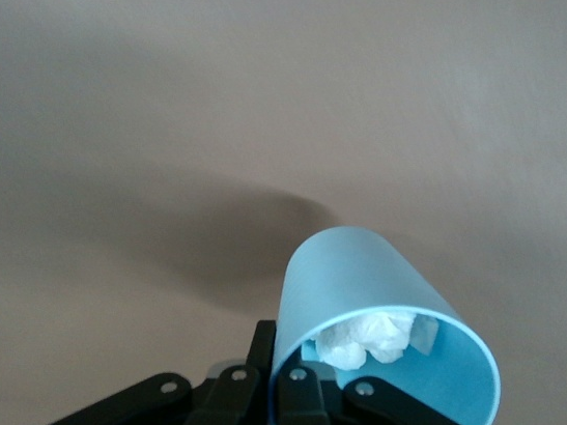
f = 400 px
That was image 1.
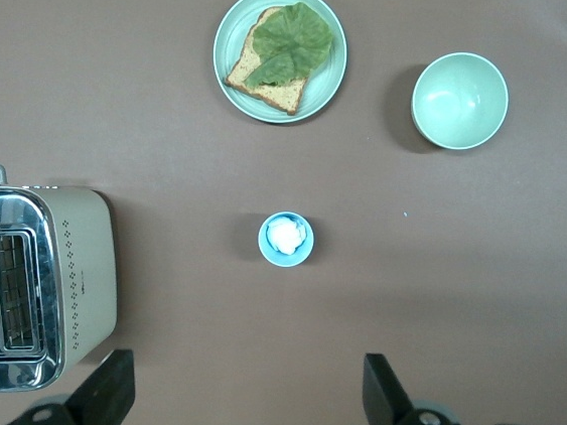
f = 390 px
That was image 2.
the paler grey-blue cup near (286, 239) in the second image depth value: 59cm
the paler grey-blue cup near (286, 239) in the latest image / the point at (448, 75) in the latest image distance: 34cm
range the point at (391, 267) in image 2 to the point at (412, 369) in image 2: 18cm
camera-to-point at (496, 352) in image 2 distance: 64cm
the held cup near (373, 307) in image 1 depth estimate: 12cm
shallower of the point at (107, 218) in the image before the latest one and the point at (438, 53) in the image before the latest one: The point at (438, 53) in the image before the latest one
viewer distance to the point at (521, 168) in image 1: 23cm
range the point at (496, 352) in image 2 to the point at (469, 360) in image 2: 5cm
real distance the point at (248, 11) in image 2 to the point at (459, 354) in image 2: 64cm
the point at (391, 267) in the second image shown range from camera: 63cm
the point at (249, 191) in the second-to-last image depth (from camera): 24cm
